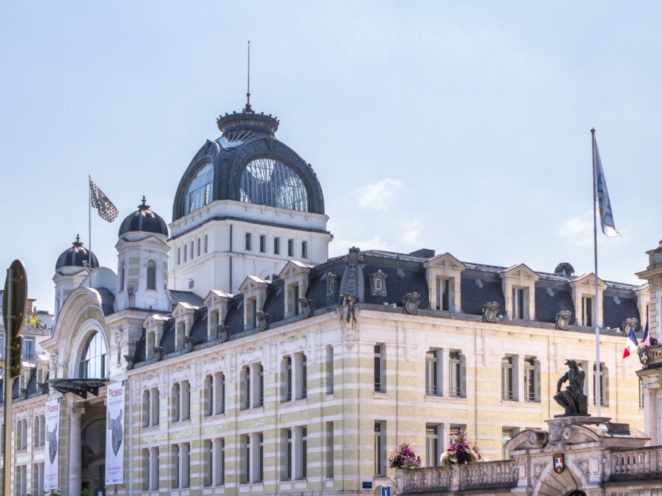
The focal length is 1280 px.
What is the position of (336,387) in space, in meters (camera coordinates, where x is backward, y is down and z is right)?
(-58.00, 6.35, 0.27)

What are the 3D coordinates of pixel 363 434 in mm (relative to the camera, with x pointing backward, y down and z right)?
(-57338, 8388, 1480)

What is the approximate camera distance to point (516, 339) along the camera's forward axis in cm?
6218

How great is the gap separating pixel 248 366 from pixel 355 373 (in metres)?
10.3

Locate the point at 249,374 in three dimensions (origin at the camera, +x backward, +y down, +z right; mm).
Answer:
(-66206, 6569, -4214)

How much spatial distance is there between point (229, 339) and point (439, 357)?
1281cm

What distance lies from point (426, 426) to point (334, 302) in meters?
7.18

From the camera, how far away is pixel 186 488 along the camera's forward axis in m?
71.3

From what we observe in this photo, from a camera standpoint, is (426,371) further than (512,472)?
Yes

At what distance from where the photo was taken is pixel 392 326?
58957 millimetres

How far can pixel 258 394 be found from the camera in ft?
213

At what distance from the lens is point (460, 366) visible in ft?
200

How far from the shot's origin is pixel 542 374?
205ft

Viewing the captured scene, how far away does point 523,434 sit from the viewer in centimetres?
4300

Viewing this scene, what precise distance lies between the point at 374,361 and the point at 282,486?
8.19 meters

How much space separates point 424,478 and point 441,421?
1024 centimetres

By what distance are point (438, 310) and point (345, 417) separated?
7.30 m

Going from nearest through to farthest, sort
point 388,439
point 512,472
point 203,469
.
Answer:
point 512,472 < point 388,439 < point 203,469

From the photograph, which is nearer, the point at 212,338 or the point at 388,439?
the point at 388,439

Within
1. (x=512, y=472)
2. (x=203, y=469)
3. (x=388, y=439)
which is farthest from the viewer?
(x=203, y=469)

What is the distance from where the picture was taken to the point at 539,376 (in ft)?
205

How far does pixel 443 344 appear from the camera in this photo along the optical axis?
60.3 m

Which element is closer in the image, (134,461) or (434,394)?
(434,394)
